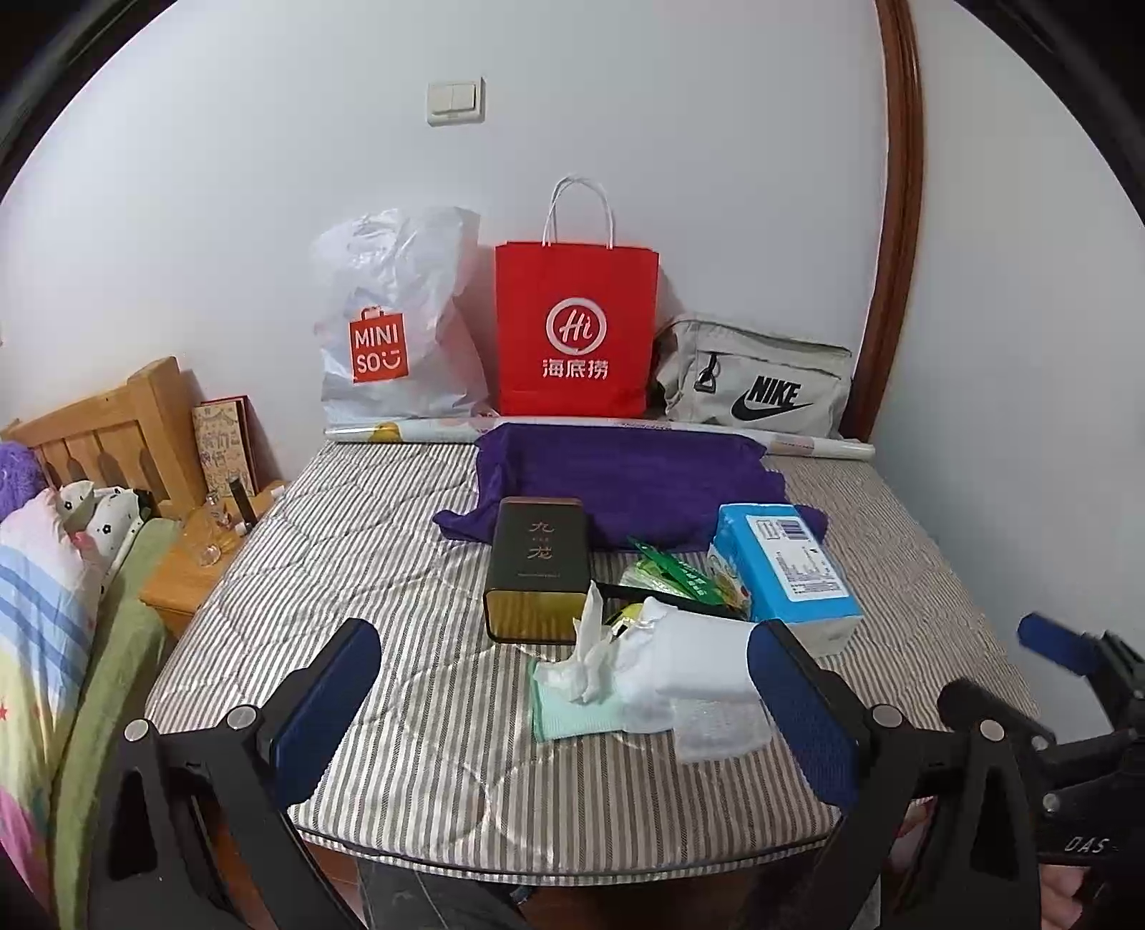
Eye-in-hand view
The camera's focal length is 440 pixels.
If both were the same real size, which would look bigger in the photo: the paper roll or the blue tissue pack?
the blue tissue pack
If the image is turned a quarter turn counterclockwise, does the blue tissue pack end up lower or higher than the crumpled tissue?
higher
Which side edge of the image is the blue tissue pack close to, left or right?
right
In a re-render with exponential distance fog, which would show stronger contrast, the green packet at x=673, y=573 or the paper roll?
the green packet
